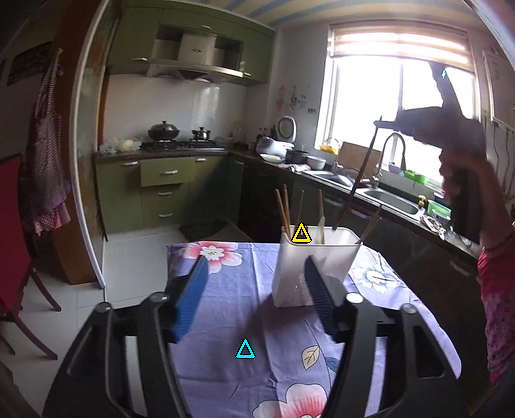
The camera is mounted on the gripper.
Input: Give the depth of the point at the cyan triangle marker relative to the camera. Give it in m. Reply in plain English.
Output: From where the picture was taken, the point at the cyan triangle marker is about 0.27 metres away.
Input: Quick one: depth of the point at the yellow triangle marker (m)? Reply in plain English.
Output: In this image, the depth of the point at the yellow triangle marker is roughly 0.34 metres.
